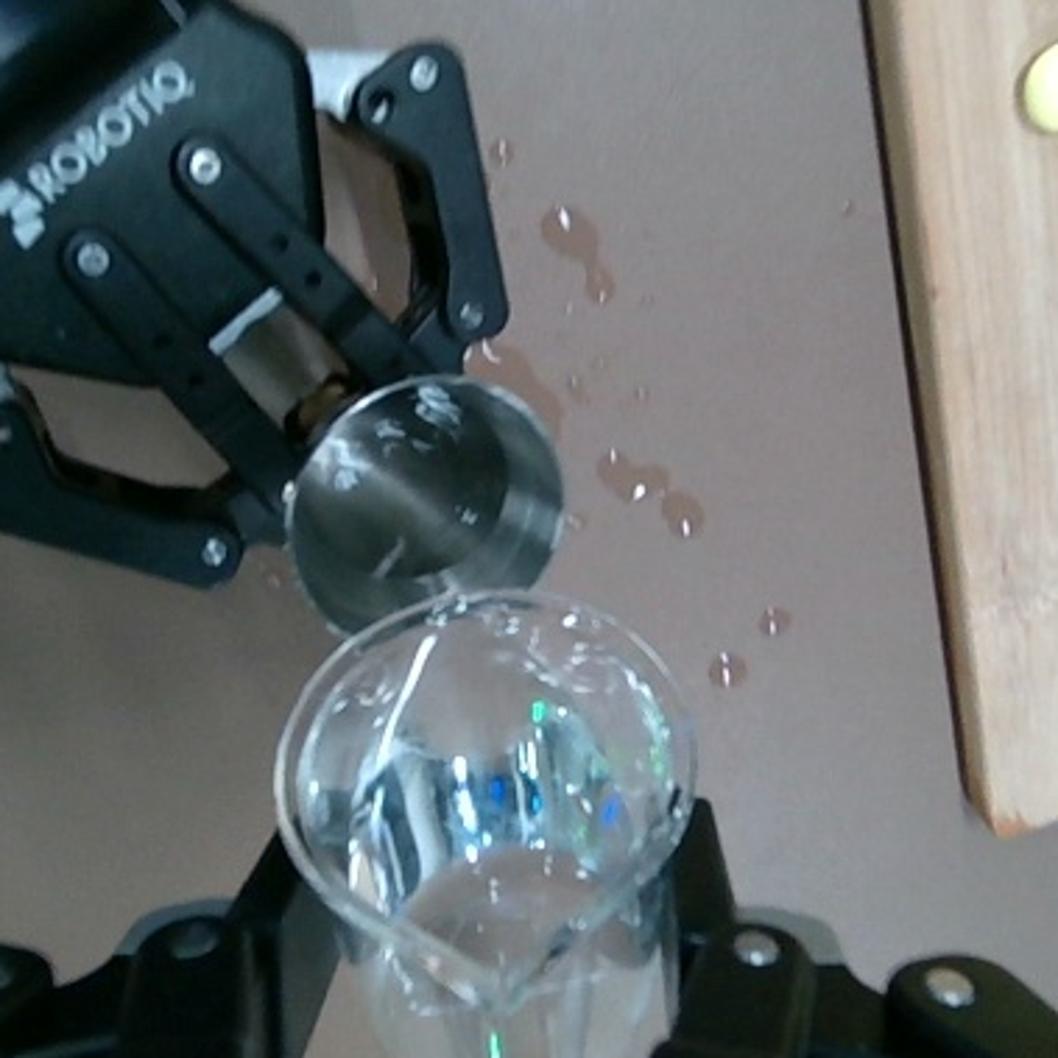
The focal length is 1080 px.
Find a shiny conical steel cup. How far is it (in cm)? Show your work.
Location: (425, 498)
Edges: (289, 528), (557, 461)
Span in pixels = √((557 − 289)² + (528 − 461)²) = 276 px
True span ≈ 4.2 cm
Depth = focal length × true span / span in pixels = 1080 × 4.2 / 276 = 16.4 cm
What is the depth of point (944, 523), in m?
0.33
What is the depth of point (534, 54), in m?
0.27
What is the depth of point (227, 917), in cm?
11.9
